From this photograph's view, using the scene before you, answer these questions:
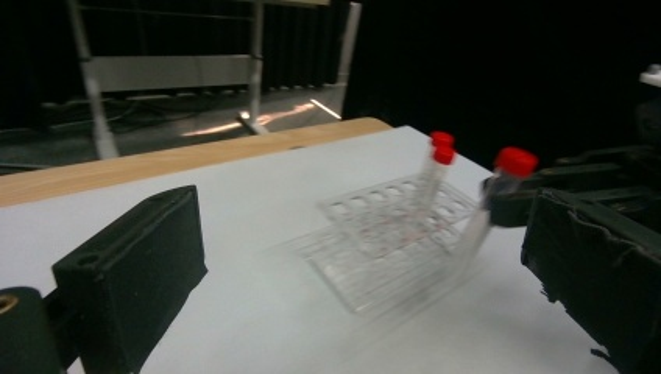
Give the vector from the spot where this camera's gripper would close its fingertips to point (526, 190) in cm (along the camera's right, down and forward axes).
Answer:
(12.3, -0.5, 11.6)

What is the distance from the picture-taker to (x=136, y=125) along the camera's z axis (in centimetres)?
175.3

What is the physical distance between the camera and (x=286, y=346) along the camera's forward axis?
0.877 feet

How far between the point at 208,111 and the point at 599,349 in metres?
2.077

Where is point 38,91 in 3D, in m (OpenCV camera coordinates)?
(-1.128, -0.373, 1.296)

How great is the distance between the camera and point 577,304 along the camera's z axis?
7.4 cm

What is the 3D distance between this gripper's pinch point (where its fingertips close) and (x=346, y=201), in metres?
0.209

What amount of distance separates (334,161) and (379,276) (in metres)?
0.231

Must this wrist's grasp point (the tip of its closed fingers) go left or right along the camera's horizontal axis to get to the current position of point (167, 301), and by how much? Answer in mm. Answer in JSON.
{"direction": "left", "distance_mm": 46}

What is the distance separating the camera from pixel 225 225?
1.214ft

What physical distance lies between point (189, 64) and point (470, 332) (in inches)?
67.07

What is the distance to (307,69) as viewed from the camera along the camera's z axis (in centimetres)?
254.0

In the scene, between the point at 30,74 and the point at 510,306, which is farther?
the point at 30,74

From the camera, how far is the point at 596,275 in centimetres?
6.9

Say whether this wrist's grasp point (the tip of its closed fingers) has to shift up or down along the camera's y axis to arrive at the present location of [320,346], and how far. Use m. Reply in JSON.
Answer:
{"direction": "down", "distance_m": 0.121}

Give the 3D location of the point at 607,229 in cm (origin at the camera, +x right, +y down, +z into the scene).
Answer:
(5.6, 0.8, 6.8)

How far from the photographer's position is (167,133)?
1.750 meters

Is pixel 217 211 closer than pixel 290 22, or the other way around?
pixel 217 211

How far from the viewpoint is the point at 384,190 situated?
0.350 metres

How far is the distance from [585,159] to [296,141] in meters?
0.441

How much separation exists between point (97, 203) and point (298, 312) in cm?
25.3

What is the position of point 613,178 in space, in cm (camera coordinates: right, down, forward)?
(19.7, -0.7, 23.3)

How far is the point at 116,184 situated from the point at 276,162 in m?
0.207

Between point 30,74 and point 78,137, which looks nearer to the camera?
point 30,74

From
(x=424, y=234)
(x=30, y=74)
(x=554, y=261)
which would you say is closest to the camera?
(x=554, y=261)

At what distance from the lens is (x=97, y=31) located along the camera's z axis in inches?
61.48

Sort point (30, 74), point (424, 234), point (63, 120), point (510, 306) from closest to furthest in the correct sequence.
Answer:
1. point (424, 234)
2. point (510, 306)
3. point (30, 74)
4. point (63, 120)
